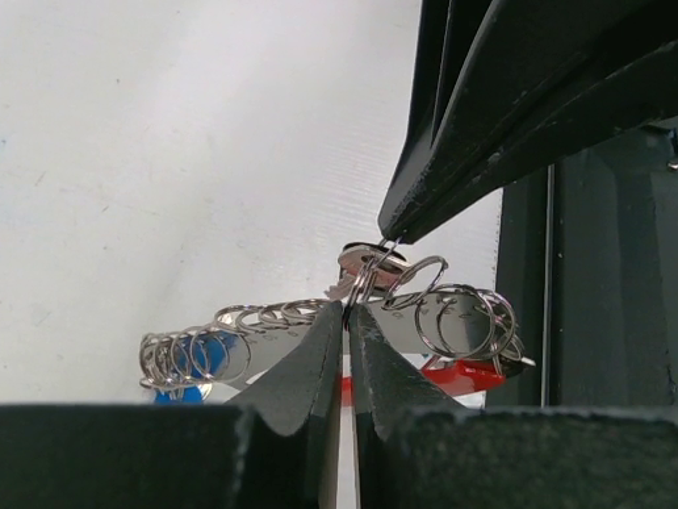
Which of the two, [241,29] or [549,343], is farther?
[241,29]

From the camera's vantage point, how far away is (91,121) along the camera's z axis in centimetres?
32.0

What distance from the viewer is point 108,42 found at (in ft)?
1.156

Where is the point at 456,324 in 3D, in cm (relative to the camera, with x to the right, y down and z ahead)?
(3.5, 2.1, 15.2)

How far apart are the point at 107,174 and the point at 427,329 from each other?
0.757 feet

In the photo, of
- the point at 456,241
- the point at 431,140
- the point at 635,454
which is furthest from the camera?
the point at 456,241

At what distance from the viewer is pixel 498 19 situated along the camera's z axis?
0.297 ft

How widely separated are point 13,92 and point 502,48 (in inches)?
13.09

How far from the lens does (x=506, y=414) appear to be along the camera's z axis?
1.31 inches

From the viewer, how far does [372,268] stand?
0.544 feet

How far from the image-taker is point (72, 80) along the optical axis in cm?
33.3

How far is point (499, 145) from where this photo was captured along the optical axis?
11.8cm

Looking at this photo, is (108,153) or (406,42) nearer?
(108,153)

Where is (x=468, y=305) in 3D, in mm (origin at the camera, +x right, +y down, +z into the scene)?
(38, 15, 151)

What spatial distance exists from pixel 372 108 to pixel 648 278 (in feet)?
0.670

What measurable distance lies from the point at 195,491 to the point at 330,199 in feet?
0.933

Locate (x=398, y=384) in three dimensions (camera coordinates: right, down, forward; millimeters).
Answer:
(10, 22, 87)

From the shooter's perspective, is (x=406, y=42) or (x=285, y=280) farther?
(x=406, y=42)

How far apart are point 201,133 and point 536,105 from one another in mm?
256

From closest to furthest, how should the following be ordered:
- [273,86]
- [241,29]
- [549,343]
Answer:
[549,343]
[273,86]
[241,29]

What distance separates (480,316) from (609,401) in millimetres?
165

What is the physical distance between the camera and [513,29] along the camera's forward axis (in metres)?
0.091

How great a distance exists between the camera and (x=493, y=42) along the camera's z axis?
9.5 centimetres
